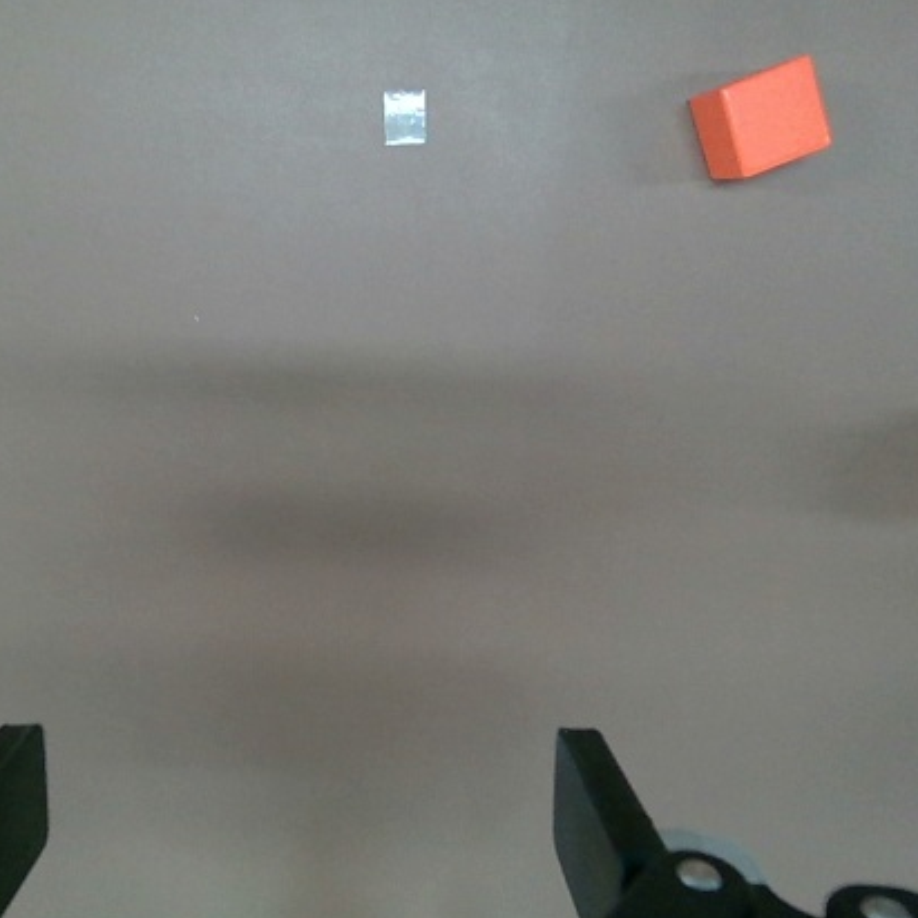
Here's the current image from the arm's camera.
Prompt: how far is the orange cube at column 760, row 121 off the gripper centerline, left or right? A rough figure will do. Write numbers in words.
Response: Right by twenty-two centimetres.

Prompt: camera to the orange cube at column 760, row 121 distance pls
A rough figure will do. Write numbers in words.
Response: Forty-five centimetres.

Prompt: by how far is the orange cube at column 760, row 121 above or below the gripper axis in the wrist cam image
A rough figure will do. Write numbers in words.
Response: Up by nineteen centimetres.

